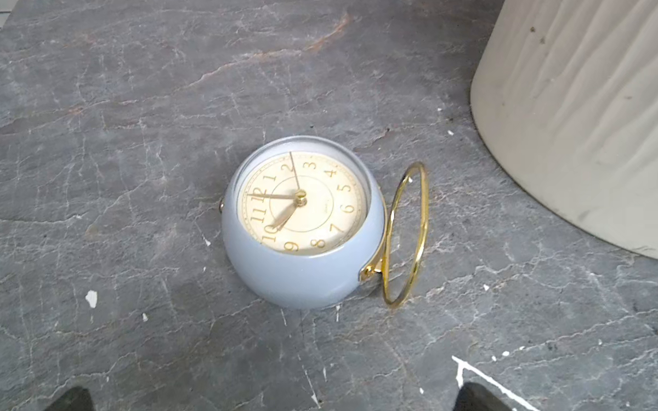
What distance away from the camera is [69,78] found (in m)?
0.29

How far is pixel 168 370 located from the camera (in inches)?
7.10

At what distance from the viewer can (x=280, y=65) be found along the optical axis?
321 mm

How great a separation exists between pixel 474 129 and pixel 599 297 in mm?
130

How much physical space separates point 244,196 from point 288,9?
258mm

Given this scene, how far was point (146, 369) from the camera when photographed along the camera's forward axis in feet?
0.59

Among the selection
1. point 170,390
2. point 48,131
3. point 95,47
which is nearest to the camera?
point 170,390

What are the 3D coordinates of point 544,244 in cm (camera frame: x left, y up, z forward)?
(-13.0, -2.2, 25.1)

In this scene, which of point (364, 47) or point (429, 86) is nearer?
point (429, 86)

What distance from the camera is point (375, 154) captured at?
27.7cm

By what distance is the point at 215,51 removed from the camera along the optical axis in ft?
1.06

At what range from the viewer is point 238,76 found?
0.31 m

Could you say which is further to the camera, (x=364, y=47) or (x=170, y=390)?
(x=364, y=47)

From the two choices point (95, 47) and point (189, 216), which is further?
point (95, 47)

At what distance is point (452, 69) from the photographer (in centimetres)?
34.0

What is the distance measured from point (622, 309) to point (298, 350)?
0.18 meters

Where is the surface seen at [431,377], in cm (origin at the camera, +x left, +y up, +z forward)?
(-5.0, -8.2, 19.8)

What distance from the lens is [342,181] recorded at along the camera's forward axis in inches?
7.71

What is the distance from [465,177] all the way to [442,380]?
0.432 feet

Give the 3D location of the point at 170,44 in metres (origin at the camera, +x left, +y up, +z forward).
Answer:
(0.149, 0.141, 0.324)

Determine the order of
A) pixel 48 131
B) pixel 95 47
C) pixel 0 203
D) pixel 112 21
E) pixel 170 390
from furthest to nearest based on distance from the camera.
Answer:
pixel 112 21
pixel 95 47
pixel 48 131
pixel 0 203
pixel 170 390

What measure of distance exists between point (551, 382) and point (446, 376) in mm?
52

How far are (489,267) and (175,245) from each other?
0.626ft
